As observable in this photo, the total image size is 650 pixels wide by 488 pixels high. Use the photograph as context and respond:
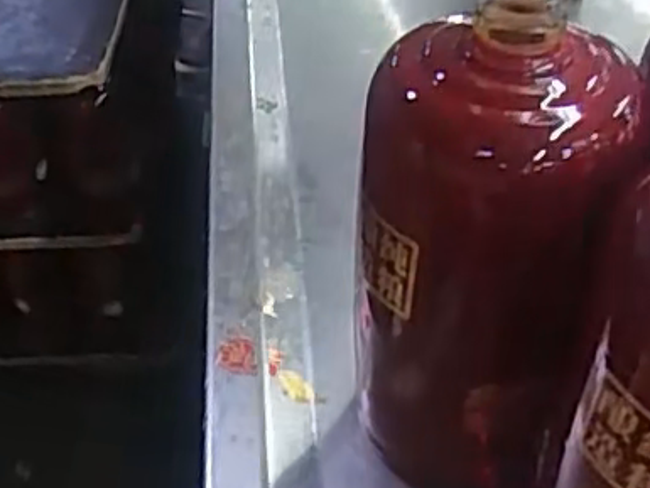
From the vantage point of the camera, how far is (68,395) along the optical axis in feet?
3.989

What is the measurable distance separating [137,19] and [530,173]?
1.336 m

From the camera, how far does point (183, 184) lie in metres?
1.041

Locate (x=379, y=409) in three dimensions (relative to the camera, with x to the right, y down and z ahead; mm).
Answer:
(21, 67, 396)

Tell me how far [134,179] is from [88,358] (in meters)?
0.286

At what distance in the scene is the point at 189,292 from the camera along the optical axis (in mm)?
1134

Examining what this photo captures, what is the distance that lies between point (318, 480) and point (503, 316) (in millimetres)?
105

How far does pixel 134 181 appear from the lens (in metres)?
1.040

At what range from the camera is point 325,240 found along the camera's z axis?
18.34 inches

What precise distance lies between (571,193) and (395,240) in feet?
0.172

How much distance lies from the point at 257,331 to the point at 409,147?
157mm

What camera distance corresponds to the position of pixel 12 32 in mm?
1005

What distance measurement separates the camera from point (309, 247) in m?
0.464

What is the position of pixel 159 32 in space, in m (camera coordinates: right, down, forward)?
(-0.271, -0.348, 1.535)

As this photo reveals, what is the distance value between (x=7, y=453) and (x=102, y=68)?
575mm

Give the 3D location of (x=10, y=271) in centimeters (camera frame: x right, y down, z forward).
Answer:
(-38.8, 3.4, 115.2)

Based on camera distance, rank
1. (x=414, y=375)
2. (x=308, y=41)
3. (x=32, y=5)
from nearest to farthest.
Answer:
(x=414, y=375) → (x=308, y=41) → (x=32, y=5)

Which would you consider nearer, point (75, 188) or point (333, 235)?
point (333, 235)

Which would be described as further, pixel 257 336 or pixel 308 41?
pixel 308 41

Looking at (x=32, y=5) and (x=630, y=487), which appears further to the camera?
(x=32, y=5)

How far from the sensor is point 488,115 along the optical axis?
271mm

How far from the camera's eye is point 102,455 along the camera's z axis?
1227 millimetres

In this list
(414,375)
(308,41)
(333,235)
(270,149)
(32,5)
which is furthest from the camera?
(32,5)
